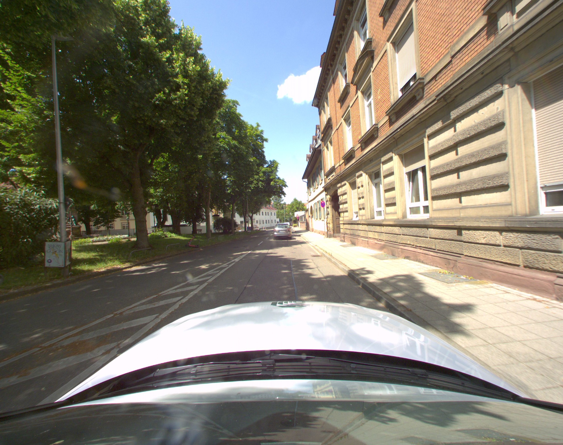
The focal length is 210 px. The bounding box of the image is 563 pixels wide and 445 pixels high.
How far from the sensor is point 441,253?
5.43 meters

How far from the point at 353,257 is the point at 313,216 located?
1944 cm

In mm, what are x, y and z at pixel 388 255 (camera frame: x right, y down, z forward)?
(3822, 1266, 7796)

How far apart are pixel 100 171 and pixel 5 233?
20.9 ft

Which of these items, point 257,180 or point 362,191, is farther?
point 257,180

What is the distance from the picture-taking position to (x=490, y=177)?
156 inches

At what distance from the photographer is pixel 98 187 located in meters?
14.8

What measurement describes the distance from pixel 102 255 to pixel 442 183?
1509 cm

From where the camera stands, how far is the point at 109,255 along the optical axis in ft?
36.9

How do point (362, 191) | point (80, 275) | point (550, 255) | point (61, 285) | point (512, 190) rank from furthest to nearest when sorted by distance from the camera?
point (362, 191) > point (80, 275) > point (61, 285) > point (512, 190) > point (550, 255)

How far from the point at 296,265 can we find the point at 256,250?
5.38m

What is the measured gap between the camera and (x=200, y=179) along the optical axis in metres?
19.6

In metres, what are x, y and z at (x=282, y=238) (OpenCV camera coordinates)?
(-0.23, 1.51, 19.08)

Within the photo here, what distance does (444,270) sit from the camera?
524 centimetres

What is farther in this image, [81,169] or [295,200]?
[295,200]

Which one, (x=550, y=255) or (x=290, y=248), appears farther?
(x=290, y=248)

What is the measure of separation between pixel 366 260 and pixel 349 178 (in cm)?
592

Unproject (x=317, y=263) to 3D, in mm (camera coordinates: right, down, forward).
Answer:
(1212, 1585, 8002)

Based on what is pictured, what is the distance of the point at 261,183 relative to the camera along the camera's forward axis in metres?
29.6

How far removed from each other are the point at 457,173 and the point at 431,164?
952mm

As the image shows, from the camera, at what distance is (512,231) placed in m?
3.69

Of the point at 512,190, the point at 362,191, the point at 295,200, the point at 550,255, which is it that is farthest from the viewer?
the point at 295,200

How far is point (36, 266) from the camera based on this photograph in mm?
8525
